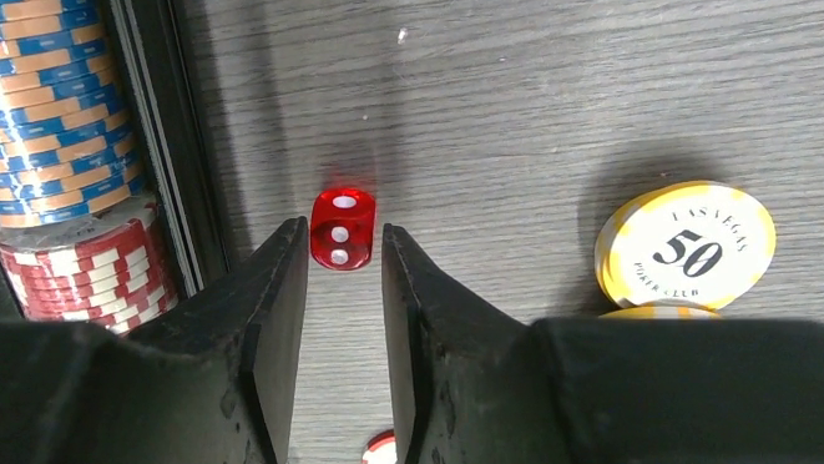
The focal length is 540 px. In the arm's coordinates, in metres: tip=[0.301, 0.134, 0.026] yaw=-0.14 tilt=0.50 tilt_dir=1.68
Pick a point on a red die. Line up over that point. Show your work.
Red die: pixel (343, 207)
Where the gripper would land: (341, 235)
Gap right in the image ≈ 0.002 m
Gap up in the image ≈ 0.009 m
Image right, in the arm's axes = (cos(yaw), sin(yaw)) = (cos(-0.14), sin(-0.14)) = (0.990, -0.140)
Image up, in the arm's axes = (-sin(yaw), cos(yaw)) = (0.140, 0.990)
Move = gap right × image right + gap up × image up = 0.002 × (0.990, -0.140) + 0.009 × (0.140, 0.990) = (0.003, 0.009) m
Target = tip + move = (0.301, 0.134) + (0.003, 0.009) = (0.304, 0.143) m
Length of the move = √(0.003² + 0.009²) = 0.009 m
Already lined up (within 0.02 m)? 0.009 < 0.02, so yes
